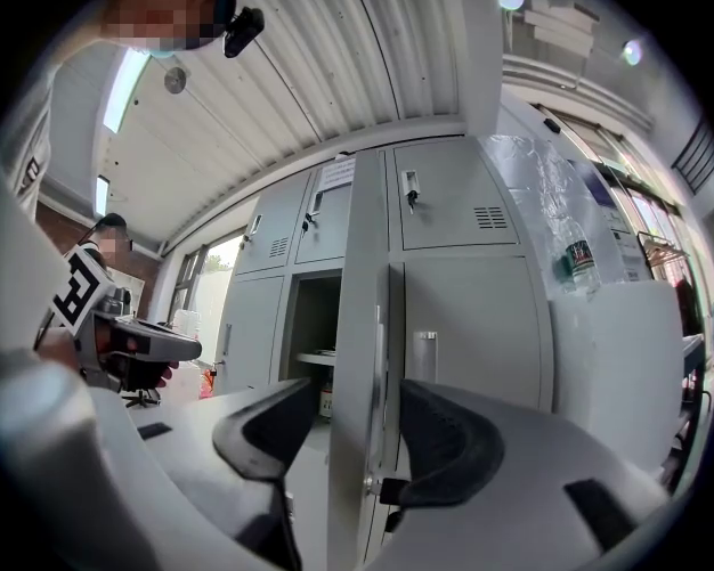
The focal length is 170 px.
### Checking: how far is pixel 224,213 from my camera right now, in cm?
177.4 centimetres

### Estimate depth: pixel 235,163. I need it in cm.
138.8 centimetres

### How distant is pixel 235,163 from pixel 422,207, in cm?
208.2 centimetres

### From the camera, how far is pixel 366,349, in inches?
3.7 inches

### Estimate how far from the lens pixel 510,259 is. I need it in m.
0.278 metres

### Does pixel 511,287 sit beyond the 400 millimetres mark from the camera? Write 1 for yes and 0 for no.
0

